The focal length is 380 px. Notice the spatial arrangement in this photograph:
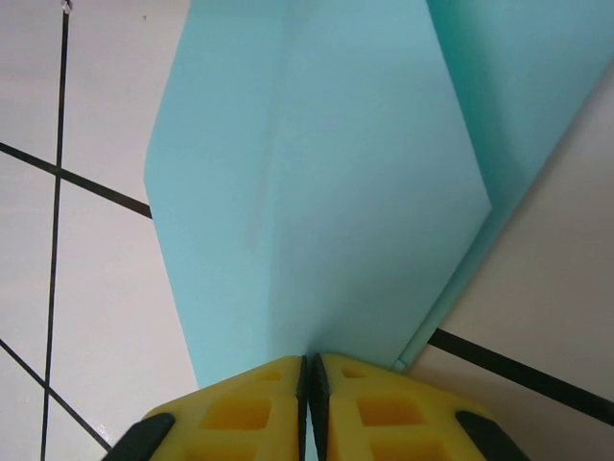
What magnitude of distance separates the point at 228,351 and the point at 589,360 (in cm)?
8.5

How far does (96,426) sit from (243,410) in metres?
0.120

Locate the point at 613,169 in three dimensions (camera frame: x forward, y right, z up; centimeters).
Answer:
(6.1, 5.0, 1.0)

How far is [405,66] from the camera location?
0.248 feet

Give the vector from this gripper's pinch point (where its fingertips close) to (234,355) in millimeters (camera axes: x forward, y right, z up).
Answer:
(16, -23, 0)

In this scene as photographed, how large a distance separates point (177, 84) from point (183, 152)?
0.063 feet

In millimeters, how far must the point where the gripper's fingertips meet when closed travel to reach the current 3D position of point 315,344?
7

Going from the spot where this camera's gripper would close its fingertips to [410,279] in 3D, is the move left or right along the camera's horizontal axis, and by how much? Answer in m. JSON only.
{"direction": "right", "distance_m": 0.020}

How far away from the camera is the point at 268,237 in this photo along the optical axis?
0.321ft

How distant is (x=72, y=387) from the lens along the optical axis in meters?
0.160

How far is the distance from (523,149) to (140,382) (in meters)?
0.137

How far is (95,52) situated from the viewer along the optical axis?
0.419 feet

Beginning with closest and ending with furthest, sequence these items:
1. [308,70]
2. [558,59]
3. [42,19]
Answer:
[558,59] → [308,70] → [42,19]

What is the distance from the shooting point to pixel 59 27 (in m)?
0.137

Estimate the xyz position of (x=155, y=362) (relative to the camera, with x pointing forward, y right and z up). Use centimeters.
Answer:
(12.8, -5.1, -4.3)

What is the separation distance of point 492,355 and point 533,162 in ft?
0.121

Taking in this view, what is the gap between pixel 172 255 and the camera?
118mm

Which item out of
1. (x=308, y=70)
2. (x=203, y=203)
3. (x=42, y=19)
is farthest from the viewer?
(x=42, y=19)

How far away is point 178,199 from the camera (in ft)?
0.373

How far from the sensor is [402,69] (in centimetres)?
7.6

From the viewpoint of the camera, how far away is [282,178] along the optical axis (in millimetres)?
94

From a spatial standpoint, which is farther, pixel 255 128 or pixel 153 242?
pixel 153 242

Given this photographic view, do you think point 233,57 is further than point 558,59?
Yes

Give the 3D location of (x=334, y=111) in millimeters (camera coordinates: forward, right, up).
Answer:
(85, 6, 27)

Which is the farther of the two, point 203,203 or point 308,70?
point 203,203

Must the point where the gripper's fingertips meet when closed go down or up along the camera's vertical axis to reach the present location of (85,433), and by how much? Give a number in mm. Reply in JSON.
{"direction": "down", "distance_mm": 49}

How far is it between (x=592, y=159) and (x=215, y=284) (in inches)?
3.61
